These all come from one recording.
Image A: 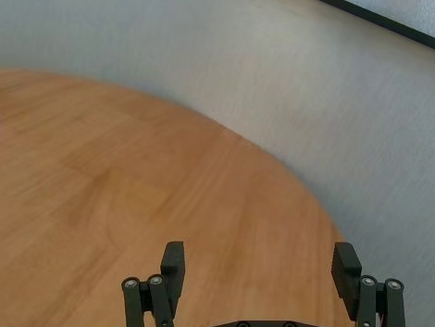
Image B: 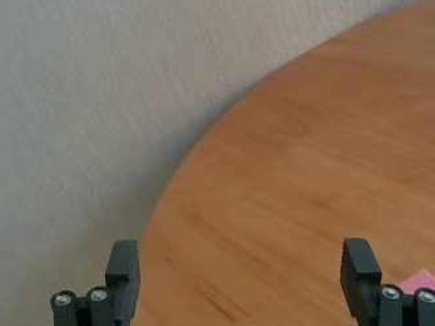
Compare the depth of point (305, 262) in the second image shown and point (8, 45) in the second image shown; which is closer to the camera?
point (305, 262) in the second image shown

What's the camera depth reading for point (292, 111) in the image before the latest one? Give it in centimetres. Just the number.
55.9

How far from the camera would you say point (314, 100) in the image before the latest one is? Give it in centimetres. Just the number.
53.7

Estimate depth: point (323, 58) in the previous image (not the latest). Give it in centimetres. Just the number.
51.3

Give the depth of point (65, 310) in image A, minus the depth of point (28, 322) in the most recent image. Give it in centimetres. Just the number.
-31.7

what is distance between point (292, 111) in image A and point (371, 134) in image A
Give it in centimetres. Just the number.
12.2

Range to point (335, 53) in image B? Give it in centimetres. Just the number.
53.4

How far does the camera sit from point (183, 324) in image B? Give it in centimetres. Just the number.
33.8

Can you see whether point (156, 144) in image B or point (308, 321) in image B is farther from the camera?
point (156, 144) in image B

